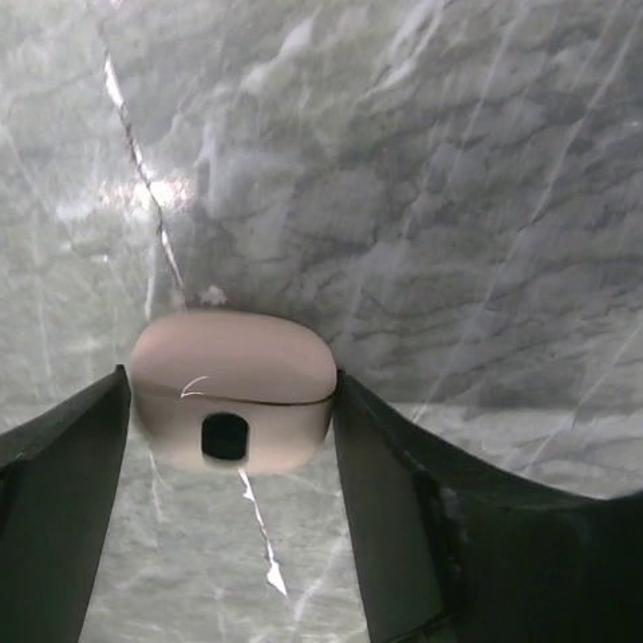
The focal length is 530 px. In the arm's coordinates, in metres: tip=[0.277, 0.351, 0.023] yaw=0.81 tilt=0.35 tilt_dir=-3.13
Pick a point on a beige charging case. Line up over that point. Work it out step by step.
Beige charging case: at (231, 381)
Where the gripper would land: (229, 383)
Gap right in the image ≈ 0.005 m
Gap up in the image ≈ 0.015 m
Image right, in the arm's axes = (cos(yaw), sin(yaw)) = (cos(0.81), sin(0.81)) = (0.689, 0.724)
Image up, in the arm's axes = (-sin(yaw), cos(yaw)) = (-0.724, 0.689)
Move = gap right × image right + gap up × image up = 0.005 × (0.689, 0.724) + 0.015 × (-0.724, 0.689) = (-0.007, 0.014) m
Target = tip + move = (0.277, 0.351) + (-0.007, 0.014) = (0.270, 0.365) m
Distance to move = √((-0.007)² + 0.014²) = 0.016 m
Lined up already (within 0.02 m)? 0.016 < 0.02, so yes
